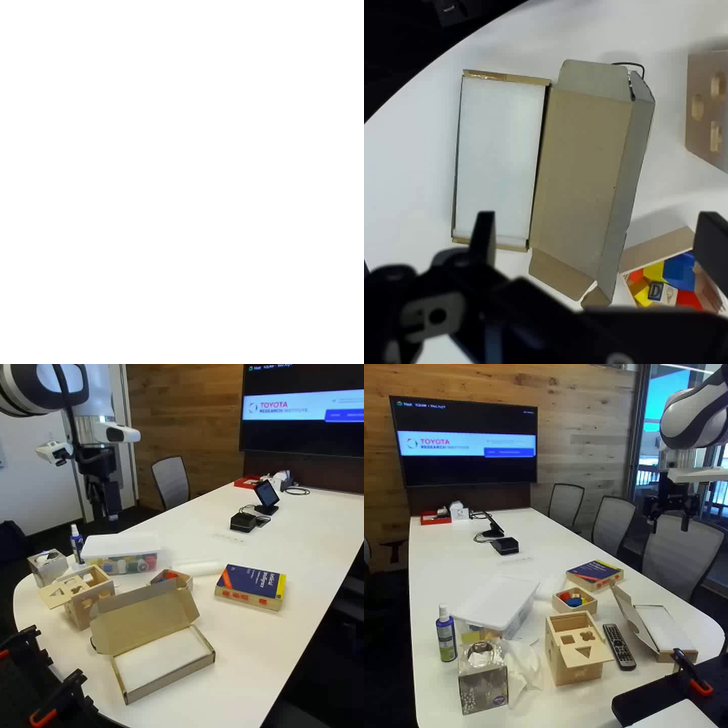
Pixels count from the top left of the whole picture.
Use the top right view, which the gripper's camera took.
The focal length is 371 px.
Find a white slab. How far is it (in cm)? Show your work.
Position in the image: (501, 156)
Edges: (455, 155), (537, 166)
Size in the image = √((537 - 455)² + (166 - 155)²) = 83 px
Physical size ≈ 12.0 cm
Distance = focal length × physical size / size in the image = 371 × 12.0 / 83 = 53.6 cm
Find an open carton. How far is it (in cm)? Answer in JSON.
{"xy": [580, 172], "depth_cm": 48.7}
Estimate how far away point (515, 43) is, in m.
0.534
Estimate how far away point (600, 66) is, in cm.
44.5
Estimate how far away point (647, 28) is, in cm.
51.9
